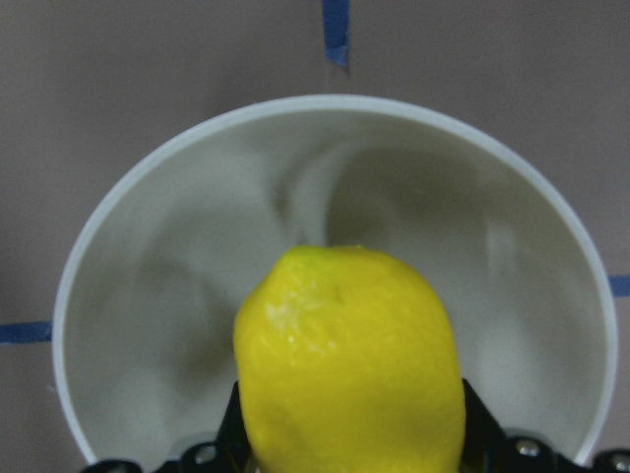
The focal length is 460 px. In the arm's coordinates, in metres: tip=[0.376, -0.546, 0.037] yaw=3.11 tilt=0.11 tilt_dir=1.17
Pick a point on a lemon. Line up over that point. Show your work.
Lemon: pixel (350, 381)
Going straight down, the gripper lands at: (347, 348)
Gap right in the image: about -0.001 m
Gap up in the image: about 0.031 m (as if seen from straight overhead; perspective puts the point's pixel below the landing spot)
Image right, in the arm's axes = (cos(yaw), sin(yaw)) = (cos(3.11), sin(3.11)) = (-1.000, 0.032)
Image up, in the arm's axes = (-sin(yaw), cos(yaw)) = (-0.032, -1.000)
Move = gap right * image right + gap up * image up = -0.001 * (-1.000, 0.032) + 0.031 * (-0.032, -1.000) = (0.000, -0.031) m
Goal = tip + move = (0.376, -0.546) + (0.000, -0.031) = (0.376, -0.577) m
Distance to move = sqrt(0.000^2 + (-0.031)^2) = 0.031 m
Lined up before moving (within 0.02 m)? 0.031 >= 0.02, so no
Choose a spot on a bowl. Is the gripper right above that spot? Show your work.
Bowl: pixel (390, 176)
Going straight down, the gripper lands at: (347, 348)
Gap right in the image: about 0.016 m
Gap up in the image: about 0.077 m
Image right, in the arm's axes = (cos(yaw), sin(yaw)) = (cos(3.11), sin(3.11)) = (-1.000, 0.032)
Image up, in the arm's axes = (-sin(yaw), cos(yaw)) = (-0.032, -1.000)
Move = gap right * image right + gap up * image up = 0.016 * (-1.000, 0.032) + 0.077 * (-0.032, -1.000) = (-0.018, -0.076) m
Goal = tip + move = (0.376, -0.546) + (-0.018, -0.076) = (0.358, -0.622) m
Distance to move = sqrt((-0.018)^2 + (-0.076)^2) = 0.078 m
Lined up (within 0.02 m)? 0.078 >= 0.02, so no
